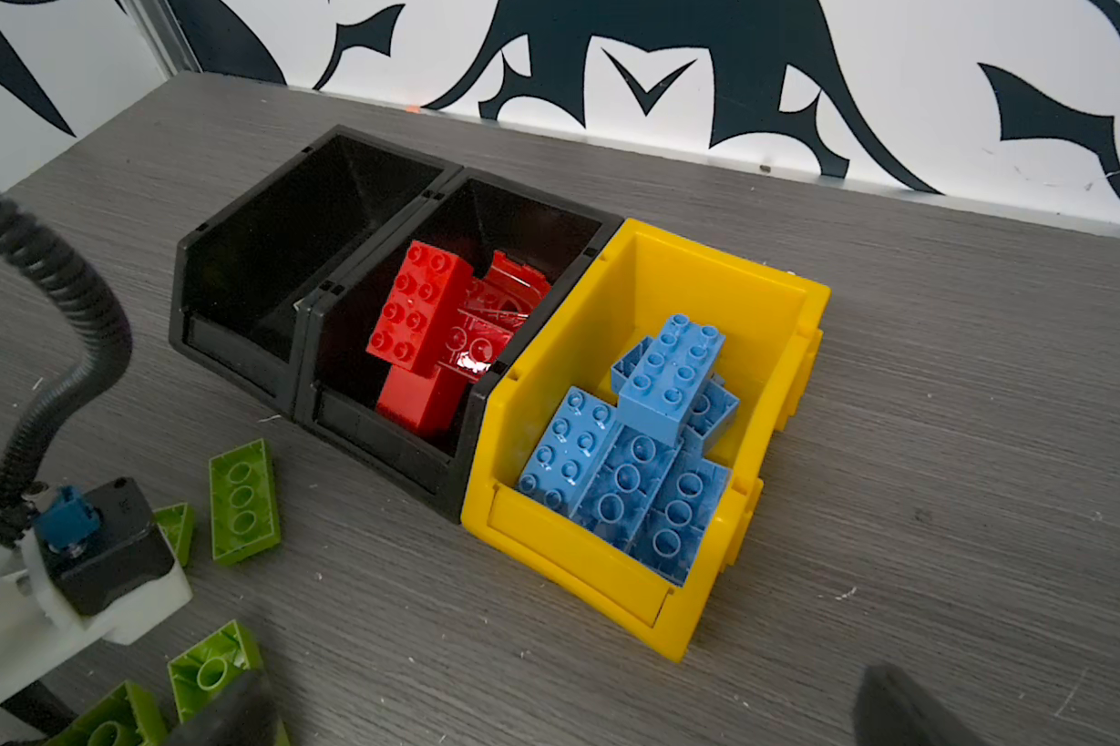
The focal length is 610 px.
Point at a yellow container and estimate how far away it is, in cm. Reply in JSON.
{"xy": [654, 276], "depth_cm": 36.6}
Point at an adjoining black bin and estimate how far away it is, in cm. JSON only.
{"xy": [351, 189], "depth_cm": 47.8}
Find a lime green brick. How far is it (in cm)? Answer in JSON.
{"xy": [114, 735], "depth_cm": 27.0}
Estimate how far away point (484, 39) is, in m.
0.591
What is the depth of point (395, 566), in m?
0.326
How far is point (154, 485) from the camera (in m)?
0.370
